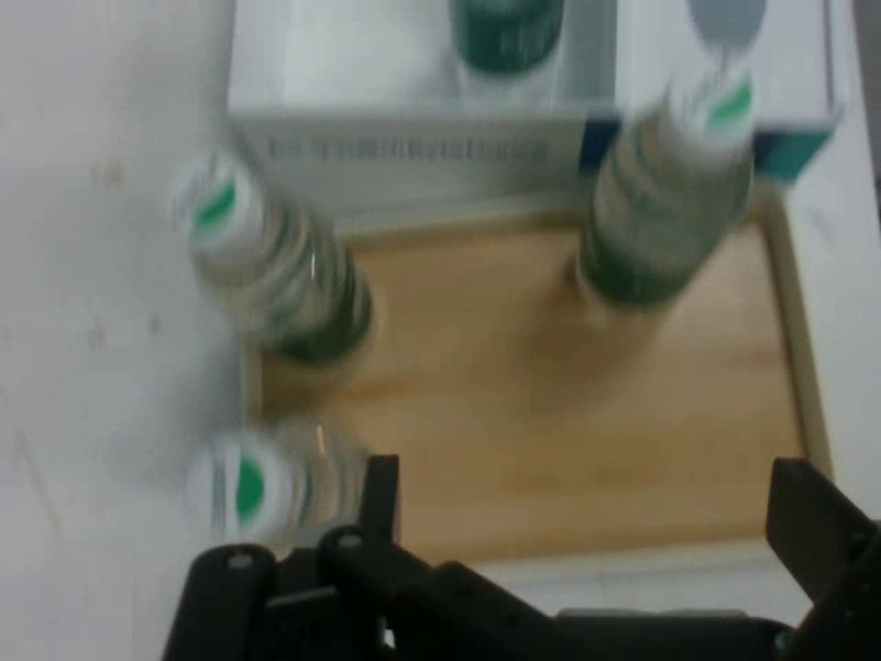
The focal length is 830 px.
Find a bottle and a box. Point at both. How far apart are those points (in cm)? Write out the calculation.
Bottle: at (267, 258), depth ~ 31.8 cm
Box: at (353, 113), depth ~ 41.2 cm
Gap across the image ~ 8.3 cm
Depth gap = 41.2 - 31.8 = 9.4 cm
Total distance = sqrt(gap across the image**2 + depth gap**2) = sqrt(8.3**2 + 9.4**2) = 12.5 cm
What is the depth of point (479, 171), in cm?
46.6
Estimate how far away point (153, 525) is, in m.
0.450
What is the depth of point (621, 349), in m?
0.447
